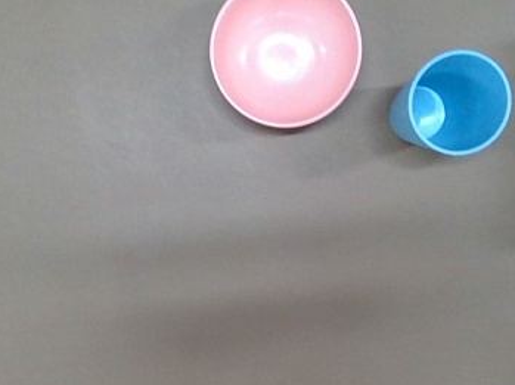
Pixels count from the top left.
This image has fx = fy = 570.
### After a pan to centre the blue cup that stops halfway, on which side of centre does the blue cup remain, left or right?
Right.

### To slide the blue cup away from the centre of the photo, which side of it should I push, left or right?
Left.

